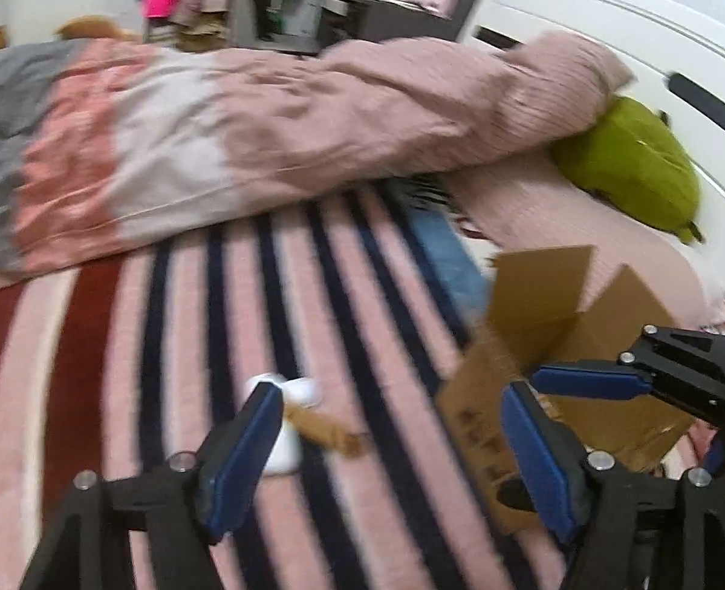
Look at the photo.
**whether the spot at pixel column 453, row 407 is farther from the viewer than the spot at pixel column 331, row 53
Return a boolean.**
false

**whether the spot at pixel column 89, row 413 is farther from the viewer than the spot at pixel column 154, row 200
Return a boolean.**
false

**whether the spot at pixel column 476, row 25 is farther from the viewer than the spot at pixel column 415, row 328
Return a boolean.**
true

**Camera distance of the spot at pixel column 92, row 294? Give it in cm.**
34.6

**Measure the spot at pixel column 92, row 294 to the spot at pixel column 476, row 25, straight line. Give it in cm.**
144.8

